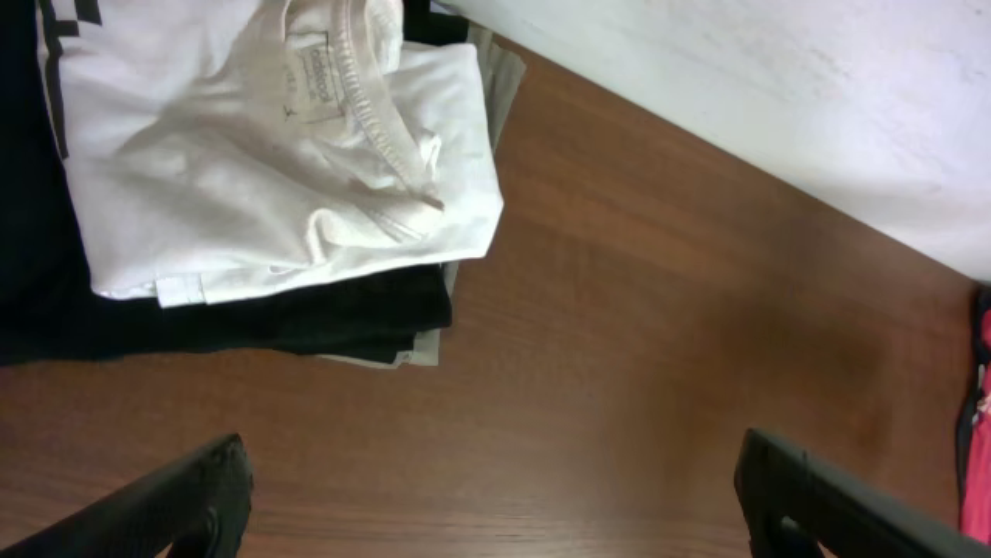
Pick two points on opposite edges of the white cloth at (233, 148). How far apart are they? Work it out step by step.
Real size: about 22.3 cm
Endpoints: (68, 156), (486, 138)
Size in pixels = sqrt((486 - 68)^2 + (156 - 138)^2) = 418 px
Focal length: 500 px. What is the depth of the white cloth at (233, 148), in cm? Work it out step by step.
Distance from the camera = focal length * real size / size in pixels = 500 * 22.3 / 418 = 26.7 cm
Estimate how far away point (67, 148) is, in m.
0.227
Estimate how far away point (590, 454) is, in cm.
43.7
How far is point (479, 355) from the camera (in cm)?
40.3
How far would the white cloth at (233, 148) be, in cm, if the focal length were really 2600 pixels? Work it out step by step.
Distance from the camera = focal length * real size / size in pixels = 2600 * 22.3 / 418 = 138.7 cm
